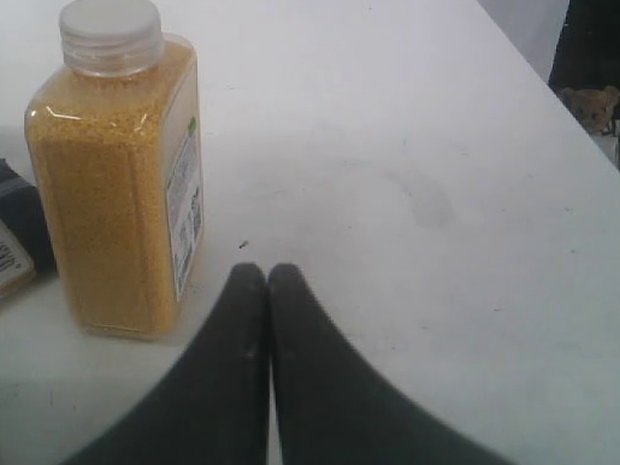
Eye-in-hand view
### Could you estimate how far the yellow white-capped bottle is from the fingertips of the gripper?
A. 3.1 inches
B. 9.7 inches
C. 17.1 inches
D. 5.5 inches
D

